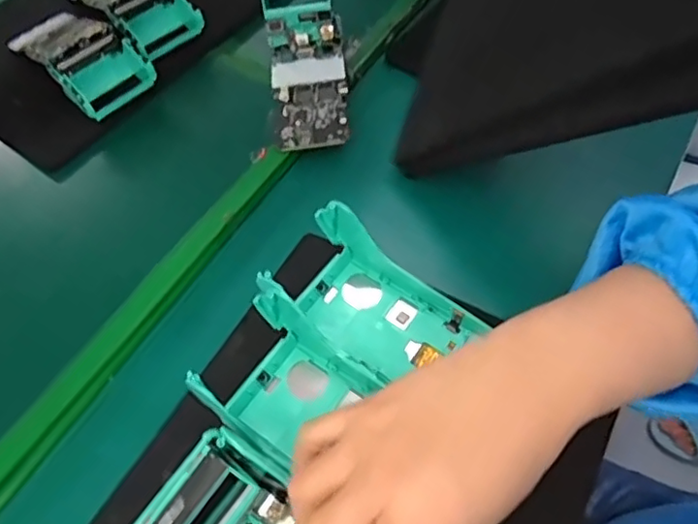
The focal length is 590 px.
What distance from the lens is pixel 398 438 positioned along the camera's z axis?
26.7cm

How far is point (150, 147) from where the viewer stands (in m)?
0.547

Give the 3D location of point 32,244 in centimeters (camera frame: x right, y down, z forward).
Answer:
(-28.1, -1.6, 52.1)

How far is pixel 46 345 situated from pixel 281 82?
12.39 inches

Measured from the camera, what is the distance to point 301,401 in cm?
38.5

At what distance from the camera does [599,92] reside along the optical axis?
31.1cm

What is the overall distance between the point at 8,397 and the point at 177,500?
297 mm

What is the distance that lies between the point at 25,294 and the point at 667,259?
497 mm

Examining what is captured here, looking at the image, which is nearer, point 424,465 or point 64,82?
point 424,465

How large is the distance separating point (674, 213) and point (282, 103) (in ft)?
1.110

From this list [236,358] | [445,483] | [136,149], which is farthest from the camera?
[136,149]

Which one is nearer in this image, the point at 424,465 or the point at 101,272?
the point at 424,465

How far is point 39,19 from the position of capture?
1.959 feet

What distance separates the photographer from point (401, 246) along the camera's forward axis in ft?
1.693

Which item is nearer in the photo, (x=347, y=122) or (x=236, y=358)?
(x=236, y=358)

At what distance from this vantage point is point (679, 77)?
0.900 feet

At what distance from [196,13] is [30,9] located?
20.0cm

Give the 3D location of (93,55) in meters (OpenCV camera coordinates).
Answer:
(-0.223, -0.180, 0.509)

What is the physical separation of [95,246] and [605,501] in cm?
48.8

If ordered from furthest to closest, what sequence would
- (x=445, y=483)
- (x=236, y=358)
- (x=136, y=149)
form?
(x=136, y=149)
(x=236, y=358)
(x=445, y=483)

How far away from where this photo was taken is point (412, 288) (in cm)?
42.0

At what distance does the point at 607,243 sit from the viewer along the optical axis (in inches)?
13.38

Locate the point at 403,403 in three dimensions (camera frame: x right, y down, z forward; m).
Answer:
(0.025, 0.065, 0.277)
